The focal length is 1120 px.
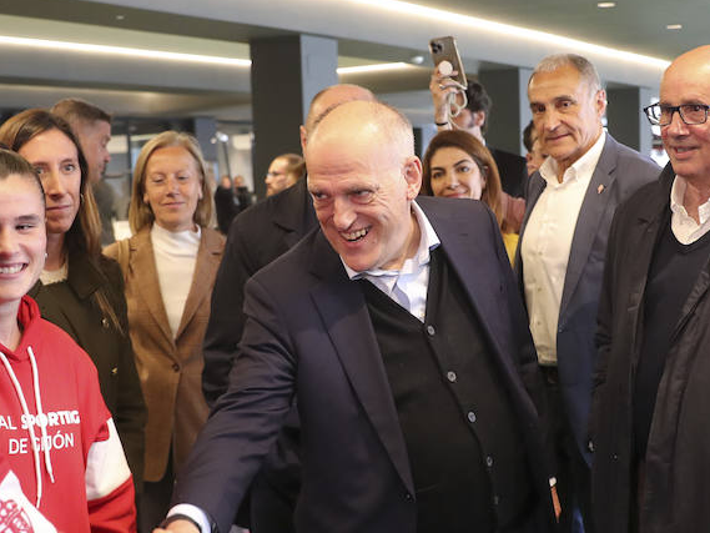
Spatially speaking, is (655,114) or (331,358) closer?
(331,358)

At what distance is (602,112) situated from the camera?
3406 millimetres

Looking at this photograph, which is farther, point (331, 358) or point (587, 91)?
point (587, 91)

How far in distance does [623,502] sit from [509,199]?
1903 millimetres

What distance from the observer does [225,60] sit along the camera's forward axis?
1600 centimetres

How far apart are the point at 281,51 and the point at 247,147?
12806 millimetres

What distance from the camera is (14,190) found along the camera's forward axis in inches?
79.9

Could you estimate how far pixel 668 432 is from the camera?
2.33 metres

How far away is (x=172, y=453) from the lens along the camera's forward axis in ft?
11.3

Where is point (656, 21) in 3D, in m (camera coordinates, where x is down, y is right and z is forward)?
(-2.65, 3.29, 12.26)

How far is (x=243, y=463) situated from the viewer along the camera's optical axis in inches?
81.3

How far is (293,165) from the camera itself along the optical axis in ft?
19.5

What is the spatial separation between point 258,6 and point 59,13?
1684 millimetres

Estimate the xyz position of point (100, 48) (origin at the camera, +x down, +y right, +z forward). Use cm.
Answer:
(-270, -315, 1419)

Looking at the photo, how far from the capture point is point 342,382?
7.17ft

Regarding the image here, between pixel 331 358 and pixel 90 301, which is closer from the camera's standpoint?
pixel 331 358

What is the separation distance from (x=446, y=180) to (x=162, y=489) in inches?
53.9

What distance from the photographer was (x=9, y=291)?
6.49 feet

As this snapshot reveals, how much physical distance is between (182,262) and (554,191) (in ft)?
3.81

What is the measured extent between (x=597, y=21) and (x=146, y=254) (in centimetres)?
982

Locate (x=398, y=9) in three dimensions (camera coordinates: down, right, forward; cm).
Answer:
(-248, 43, 1100)

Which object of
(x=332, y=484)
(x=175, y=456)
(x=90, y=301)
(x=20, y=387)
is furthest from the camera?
(x=175, y=456)

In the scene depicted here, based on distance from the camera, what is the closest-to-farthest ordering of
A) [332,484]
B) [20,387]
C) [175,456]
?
[20,387] → [332,484] → [175,456]
